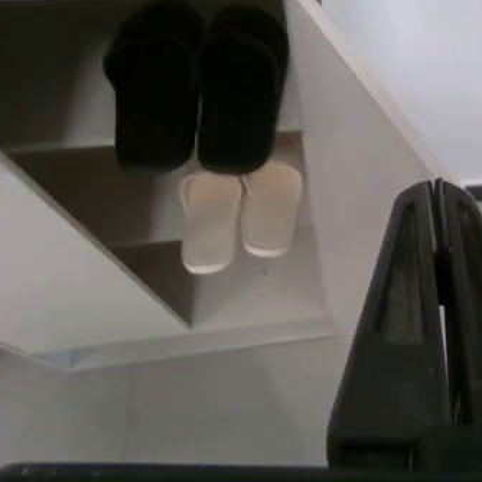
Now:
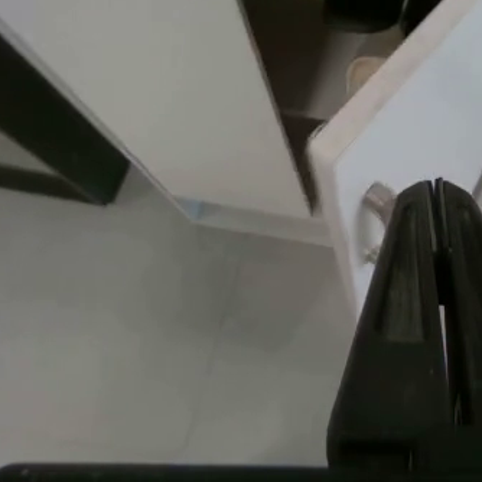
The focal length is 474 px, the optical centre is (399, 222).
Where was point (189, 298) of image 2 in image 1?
[81, 452]
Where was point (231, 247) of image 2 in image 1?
[117, 383]
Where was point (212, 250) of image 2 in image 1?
[96, 392]
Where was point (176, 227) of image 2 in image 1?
[50, 381]
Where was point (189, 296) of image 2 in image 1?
[80, 450]
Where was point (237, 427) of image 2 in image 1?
out of view
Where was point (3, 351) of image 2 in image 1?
out of view
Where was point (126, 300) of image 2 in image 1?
out of view
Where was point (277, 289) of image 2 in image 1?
[177, 410]
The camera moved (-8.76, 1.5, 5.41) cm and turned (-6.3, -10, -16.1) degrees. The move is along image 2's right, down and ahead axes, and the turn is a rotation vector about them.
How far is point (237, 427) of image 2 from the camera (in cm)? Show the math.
Same point in image 1: out of view, so can't triangulate
Depth by eye: about 85.2 cm
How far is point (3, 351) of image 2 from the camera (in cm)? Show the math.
Same point in image 1: out of view, so can't triangulate
Depth by eye: about 89.1 cm
